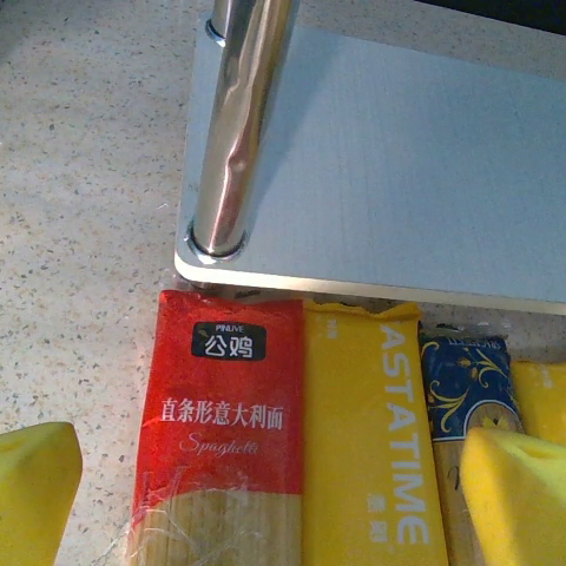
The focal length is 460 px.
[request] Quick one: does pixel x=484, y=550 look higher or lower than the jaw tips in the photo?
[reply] Lower.
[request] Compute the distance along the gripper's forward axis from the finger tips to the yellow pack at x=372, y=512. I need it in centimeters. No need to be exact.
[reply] Roughly 8cm.
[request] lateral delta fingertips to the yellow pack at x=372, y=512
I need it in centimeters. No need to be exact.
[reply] Right 5cm.
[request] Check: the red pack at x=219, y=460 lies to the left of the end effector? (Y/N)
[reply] Y.
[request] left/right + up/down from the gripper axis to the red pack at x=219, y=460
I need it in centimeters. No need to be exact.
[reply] Left 2cm and down 11cm.
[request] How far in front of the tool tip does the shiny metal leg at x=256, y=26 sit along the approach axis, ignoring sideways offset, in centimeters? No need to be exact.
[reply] Roughly 8cm.
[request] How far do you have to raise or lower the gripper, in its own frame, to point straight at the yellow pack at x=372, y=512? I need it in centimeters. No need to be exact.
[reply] Down 13cm.
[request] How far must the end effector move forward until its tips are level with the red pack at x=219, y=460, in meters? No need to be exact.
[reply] Roughly 0.09m.
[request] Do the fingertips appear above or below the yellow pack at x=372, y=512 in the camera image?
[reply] Above.
